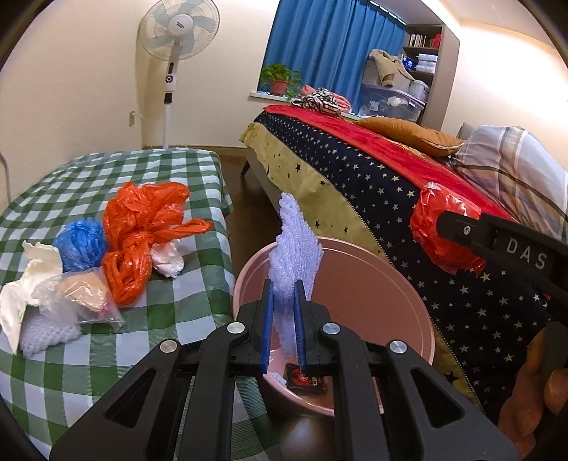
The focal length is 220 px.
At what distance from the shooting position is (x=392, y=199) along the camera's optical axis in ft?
1.01

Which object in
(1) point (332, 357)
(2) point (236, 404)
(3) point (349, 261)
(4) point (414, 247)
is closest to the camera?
(1) point (332, 357)

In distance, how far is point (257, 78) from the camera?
126.0 cm

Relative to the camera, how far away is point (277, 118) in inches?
30.92

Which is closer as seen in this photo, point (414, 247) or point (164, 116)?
point (414, 247)

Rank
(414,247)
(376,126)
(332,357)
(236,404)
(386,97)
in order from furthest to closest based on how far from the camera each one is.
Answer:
(386,97)
(376,126)
(414,247)
(236,404)
(332,357)

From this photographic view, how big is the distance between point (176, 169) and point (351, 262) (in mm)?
383

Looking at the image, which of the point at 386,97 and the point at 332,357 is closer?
the point at 332,357

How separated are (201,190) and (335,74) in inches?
93.93

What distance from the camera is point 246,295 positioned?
23.2cm

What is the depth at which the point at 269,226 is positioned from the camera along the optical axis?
38.34 inches

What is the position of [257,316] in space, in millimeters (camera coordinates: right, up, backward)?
(-11, -36, -88)

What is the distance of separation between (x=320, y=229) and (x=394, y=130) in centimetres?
61.5

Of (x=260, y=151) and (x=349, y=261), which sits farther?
(x=260, y=151)

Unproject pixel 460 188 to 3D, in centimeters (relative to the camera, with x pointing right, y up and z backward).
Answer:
(30.7, 7.6, -28.2)

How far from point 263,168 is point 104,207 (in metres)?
0.72

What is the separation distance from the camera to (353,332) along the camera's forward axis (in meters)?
0.07

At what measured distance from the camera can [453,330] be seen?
197mm

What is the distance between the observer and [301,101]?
2.877 ft

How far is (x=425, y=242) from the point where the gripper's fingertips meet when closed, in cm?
10.9

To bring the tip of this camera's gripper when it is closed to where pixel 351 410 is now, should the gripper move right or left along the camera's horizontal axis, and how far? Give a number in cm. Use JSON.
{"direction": "right", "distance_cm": 1.8}

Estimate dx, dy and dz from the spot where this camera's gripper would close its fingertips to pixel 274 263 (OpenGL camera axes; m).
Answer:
(-0.005, 0.015, -0.002)

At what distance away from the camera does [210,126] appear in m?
1.36

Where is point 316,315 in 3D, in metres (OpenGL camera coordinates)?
(0.014, -0.037, -0.090)

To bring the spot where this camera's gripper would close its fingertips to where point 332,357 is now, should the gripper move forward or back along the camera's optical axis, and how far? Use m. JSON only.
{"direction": "back", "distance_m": 0.064}

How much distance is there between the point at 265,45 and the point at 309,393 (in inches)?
70.66

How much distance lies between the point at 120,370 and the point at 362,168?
0.43 meters
